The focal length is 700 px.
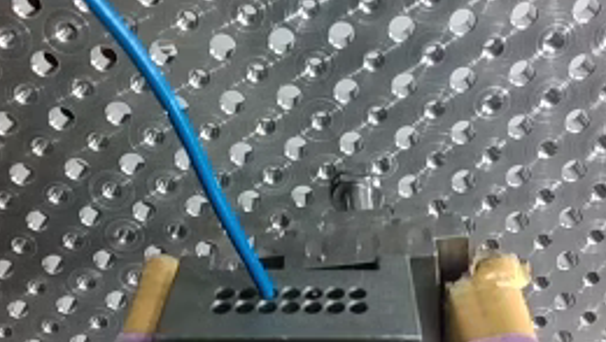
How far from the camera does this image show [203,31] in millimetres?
234

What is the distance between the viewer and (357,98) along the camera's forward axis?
244mm

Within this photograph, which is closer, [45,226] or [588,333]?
[45,226]

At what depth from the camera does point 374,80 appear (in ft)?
0.79

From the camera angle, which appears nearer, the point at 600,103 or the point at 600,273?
the point at 600,103

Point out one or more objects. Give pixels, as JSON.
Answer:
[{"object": "blue cable", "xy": [173, 103]}]

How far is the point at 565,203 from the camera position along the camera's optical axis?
26.2 cm

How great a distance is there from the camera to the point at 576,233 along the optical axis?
268mm

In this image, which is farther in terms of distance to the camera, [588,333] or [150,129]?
[588,333]

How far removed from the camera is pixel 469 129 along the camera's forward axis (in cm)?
24.9

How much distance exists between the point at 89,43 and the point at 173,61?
2.8 cm

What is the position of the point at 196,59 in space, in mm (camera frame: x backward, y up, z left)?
(-238, 38, 36)

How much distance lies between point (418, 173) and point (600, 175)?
67 mm

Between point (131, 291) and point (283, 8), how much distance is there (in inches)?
5.15

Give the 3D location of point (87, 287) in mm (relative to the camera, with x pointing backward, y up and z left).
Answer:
(-283, -47, 86)

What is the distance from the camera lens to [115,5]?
0.23 m

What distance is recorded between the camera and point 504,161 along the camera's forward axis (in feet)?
0.83

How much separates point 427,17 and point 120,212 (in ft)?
0.44
